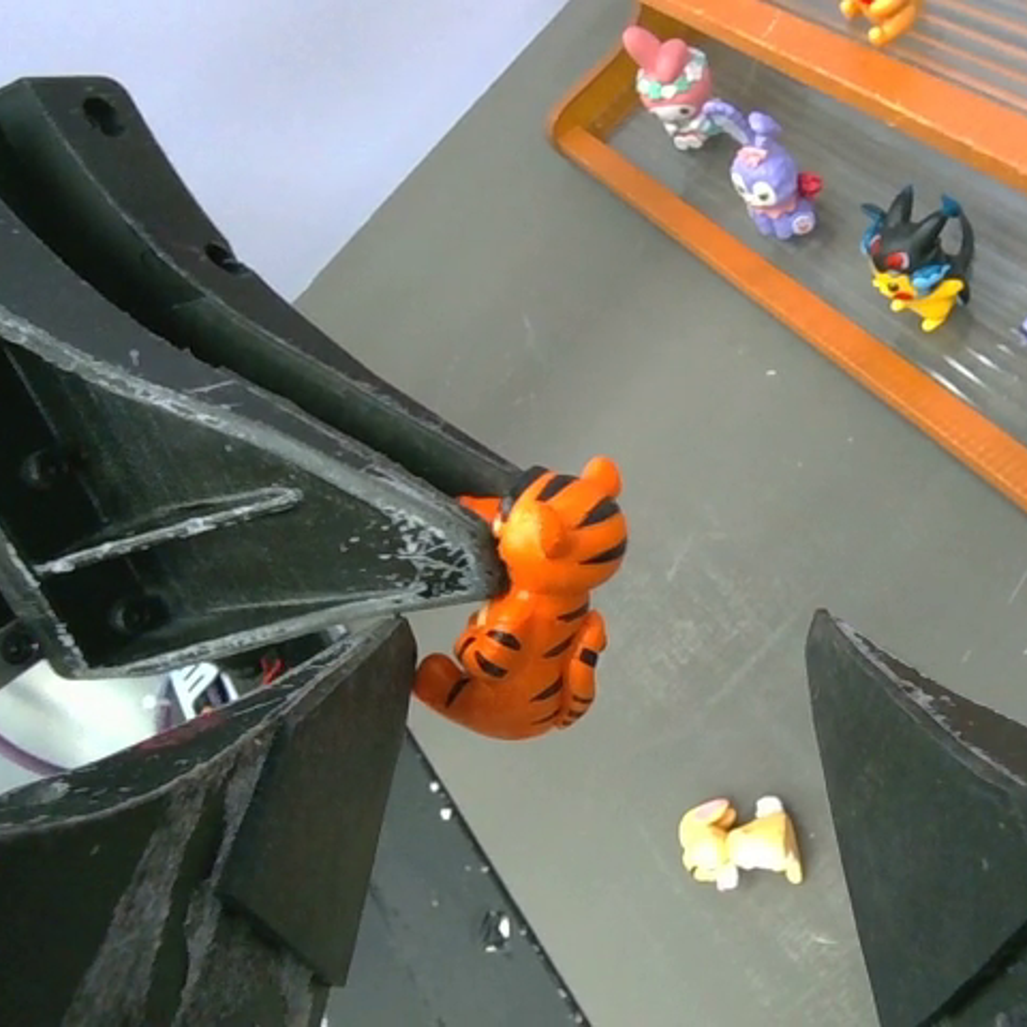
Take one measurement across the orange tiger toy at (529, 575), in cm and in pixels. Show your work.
Real span ≈ 4.7 cm
Edge pixels: (494, 737), (552, 474)
Span in the image = √((552 − 494)² + (737 − 474)²) = 269 px
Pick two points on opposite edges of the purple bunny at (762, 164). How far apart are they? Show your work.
Real span ≈ 3.2 cm
Edge pixels: (732, 182), (786, 152)
Span in the image = √((786 − 732)² + (182 − 152)²) = 62 px
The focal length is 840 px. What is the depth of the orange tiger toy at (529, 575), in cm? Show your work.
Depth = focal length × real span ÷ span in the image = 840 × 4.7 ÷ 269 = 14.7 cm
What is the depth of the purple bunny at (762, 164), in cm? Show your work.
Depth = focal length × real span ÷ span in the image = 840 × 3.2 ÷ 62 = 43.4 cm
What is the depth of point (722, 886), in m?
0.351
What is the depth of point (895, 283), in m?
0.380
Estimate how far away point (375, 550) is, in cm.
14.2
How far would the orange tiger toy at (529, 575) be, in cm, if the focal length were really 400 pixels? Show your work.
Depth = focal length × real span ÷ span in the image = 400 × 4.7 ÷ 269 = 7.0 cm
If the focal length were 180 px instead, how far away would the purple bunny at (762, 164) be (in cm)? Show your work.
Depth = focal length × real span ÷ span in the image = 180 × 3.2 ÷ 62 = 9.3 cm
